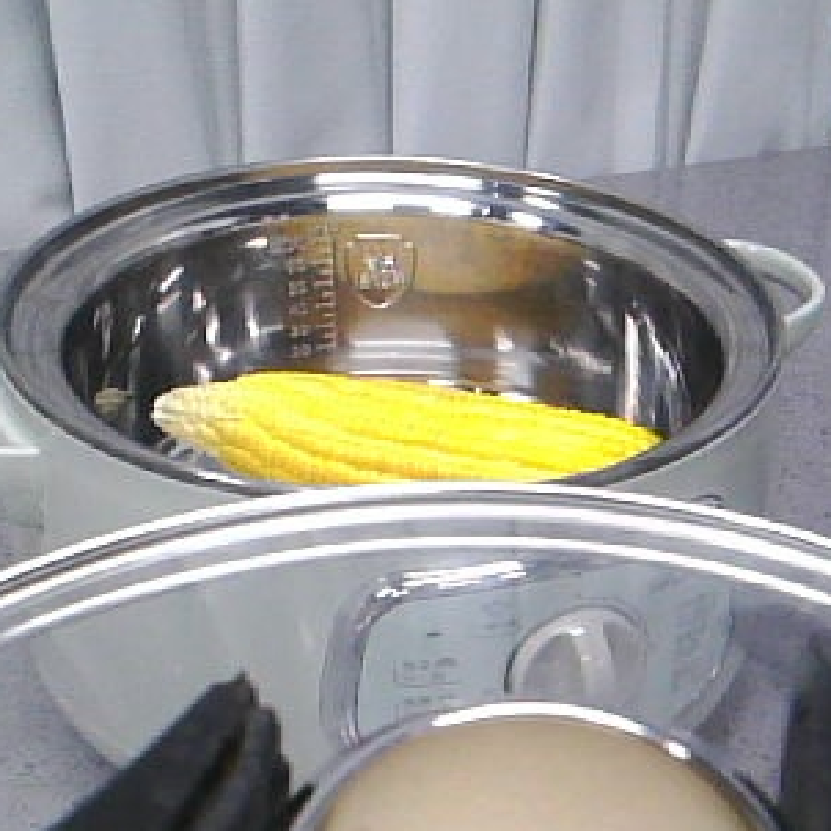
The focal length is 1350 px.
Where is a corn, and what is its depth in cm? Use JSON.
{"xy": [408, 427], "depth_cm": 43.1}
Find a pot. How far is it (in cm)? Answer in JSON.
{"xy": [92, 502], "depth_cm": 34.3}
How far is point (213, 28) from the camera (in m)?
0.737
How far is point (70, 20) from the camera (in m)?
0.684
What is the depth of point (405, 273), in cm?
51.9
